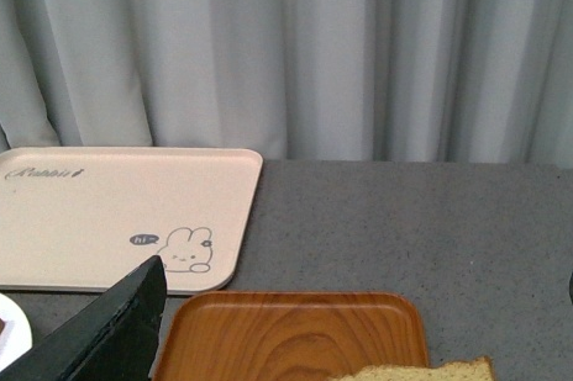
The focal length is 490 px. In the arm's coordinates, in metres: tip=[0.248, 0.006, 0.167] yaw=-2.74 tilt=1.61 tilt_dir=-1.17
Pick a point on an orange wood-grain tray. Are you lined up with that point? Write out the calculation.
Orange wood-grain tray: pixel (247, 355)
Spot straight below the gripper: below the image
Offset right in the image: about -0.074 m
Offset up in the image: about 0.206 m
Image right, in the arm's axes = (cos(yaw), sin(yaw)) = (cos(-2.74), sin(-2.74)) = (-0.920, -0.391)
Image up, in the arm's axes = (-sin(yaw), cos(yaw)) = (0.391, -0.920)
Move = offset right * image right + offset up * image up = -0.074 * (-0.920, -0.391) + 0.206 * (0.391, -0.920) = (0.149, -0.161) m
Goal = tip + move = (0.248, 0.006) + (0.149, -0.161) = (0.397, -0.155) m
Length of the move = sqrt(0.149^2 + (-0.161)^2) = 0.219 m
Lined up (within 0.02 m)? 0.219 >= 0.02, so no
